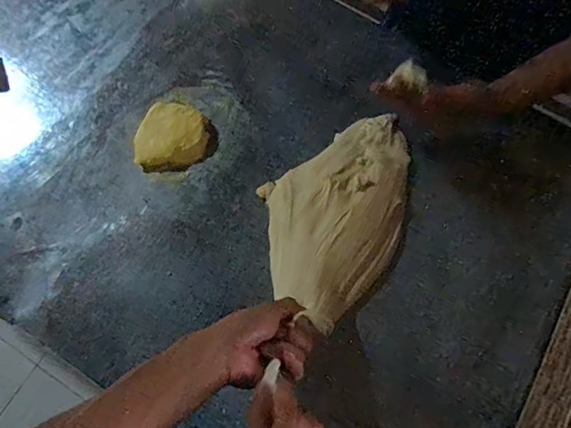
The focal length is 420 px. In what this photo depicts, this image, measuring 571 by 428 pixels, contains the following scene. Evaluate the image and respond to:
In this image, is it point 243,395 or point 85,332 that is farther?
point 85,332

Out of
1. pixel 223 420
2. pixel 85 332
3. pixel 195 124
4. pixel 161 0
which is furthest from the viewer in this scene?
pixel 161 0

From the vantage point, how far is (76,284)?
50.7cm

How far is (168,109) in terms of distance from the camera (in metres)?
0.556

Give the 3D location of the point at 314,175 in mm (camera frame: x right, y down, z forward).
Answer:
(37, -49, 544)

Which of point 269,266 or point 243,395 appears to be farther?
point 269,266

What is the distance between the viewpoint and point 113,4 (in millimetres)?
629

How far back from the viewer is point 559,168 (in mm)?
627

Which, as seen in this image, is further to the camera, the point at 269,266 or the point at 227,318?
the point at 269,266

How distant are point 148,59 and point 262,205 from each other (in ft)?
0.899

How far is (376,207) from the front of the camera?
1.792 feet

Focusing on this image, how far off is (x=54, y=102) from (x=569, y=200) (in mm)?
721

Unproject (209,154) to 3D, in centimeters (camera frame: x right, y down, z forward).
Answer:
(-10.4, -8.1, 56.9)

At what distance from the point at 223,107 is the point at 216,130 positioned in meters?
0.040

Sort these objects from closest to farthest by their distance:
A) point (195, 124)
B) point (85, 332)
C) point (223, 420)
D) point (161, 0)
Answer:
point (223, 420), point (85, 332), point (195, 124), point (161, 0)

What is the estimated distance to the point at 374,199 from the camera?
0.548 meters

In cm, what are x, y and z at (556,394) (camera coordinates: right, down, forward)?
(30.0, 20.1, 49.4)

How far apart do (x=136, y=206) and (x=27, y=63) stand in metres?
0.276

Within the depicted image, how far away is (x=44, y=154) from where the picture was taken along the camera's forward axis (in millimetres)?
542

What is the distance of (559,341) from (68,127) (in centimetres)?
67.8

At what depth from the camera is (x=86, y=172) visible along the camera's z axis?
0.543 m

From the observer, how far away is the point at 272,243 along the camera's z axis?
53.3 cm

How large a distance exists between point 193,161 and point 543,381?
1.648 feet
